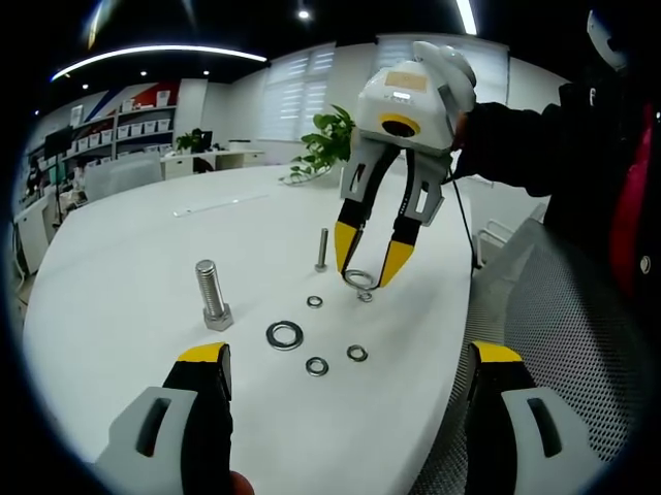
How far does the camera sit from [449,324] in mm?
237

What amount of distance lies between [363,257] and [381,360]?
0.197m

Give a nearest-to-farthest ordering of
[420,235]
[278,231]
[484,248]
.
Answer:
1. [278,231]
2. [420,235]
3. [484,248]

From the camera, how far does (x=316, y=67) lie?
250.8 cm

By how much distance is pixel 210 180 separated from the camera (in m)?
0.756

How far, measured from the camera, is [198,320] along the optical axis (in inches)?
7.11

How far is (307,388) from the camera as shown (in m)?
0.147

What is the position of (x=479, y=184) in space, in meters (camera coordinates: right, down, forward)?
(1.426, -0.711, 1.866)

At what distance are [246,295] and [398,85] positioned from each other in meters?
0.245

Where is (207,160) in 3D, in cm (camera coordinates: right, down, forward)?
(-205.3, -139.9, 263.7)

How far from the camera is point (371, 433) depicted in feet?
0.384

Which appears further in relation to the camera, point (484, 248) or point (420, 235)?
point (484, 248)

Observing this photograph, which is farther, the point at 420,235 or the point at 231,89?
the point at 231,89

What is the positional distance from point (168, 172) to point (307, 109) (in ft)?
7.260

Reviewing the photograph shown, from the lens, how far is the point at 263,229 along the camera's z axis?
0.397 metres

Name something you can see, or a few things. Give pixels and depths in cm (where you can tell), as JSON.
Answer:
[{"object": "thin small bolt", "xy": [322, 251], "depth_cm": 29.0}, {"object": "mesh chair", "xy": [578, 310]}]

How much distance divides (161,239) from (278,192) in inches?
16.85

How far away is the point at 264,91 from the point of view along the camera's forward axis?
324.9 centimetres
